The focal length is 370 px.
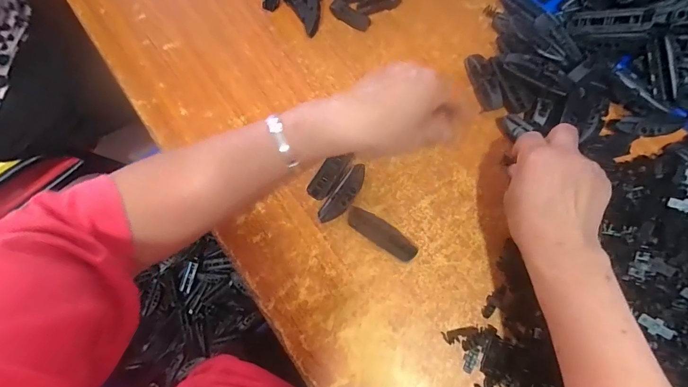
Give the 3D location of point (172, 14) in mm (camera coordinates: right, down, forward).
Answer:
(-213, -221, 465)

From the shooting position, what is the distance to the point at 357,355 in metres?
0.349

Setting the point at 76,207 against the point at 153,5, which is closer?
the point at 76,207

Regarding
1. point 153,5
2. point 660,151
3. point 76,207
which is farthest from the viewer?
point 153,5

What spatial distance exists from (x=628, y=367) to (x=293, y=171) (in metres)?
0.266

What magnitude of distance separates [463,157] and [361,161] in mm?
111

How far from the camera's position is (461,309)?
0.359 m

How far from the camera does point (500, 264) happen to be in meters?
0.372

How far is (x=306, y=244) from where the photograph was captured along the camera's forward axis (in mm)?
379

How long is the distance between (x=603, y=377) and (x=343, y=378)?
20.2cm

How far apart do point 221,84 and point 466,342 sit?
0.380 meters

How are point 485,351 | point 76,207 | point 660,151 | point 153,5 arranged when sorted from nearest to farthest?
point 76,207 < point 485,351 < point 660,151 < point 153,5

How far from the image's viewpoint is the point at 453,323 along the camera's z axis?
1.165ft

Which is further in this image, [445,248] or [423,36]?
[423,36]

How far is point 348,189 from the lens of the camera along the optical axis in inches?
14.81

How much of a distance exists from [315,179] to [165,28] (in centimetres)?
27.9

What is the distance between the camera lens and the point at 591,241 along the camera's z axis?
28.8cm

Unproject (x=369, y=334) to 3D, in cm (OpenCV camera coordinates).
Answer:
(2.4, 13.4, 35.4)

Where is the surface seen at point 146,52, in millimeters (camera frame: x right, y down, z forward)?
(-233, -166, 443)

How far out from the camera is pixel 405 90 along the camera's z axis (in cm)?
28.9

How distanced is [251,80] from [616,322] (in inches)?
16.13

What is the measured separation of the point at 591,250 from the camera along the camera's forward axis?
28.3 centimetres

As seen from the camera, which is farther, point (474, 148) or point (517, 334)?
point (474, 148)
